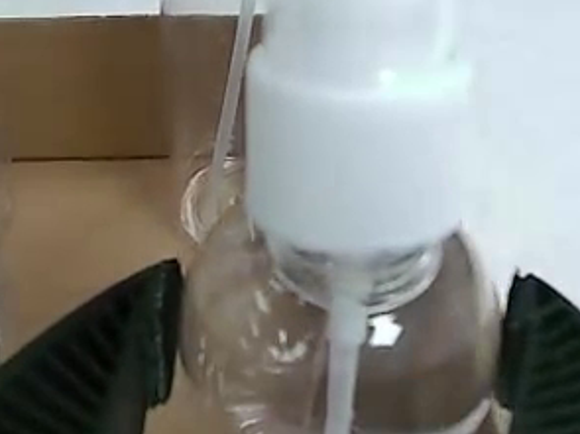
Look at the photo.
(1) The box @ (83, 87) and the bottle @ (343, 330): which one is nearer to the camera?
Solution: the bottle
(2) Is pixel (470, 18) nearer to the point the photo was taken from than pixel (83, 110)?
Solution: no
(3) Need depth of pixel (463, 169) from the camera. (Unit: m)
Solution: 0.262m
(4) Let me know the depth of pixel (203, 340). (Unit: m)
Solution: 0.127m
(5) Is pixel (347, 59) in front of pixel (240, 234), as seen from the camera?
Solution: yes
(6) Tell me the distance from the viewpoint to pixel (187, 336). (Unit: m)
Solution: 0.130m
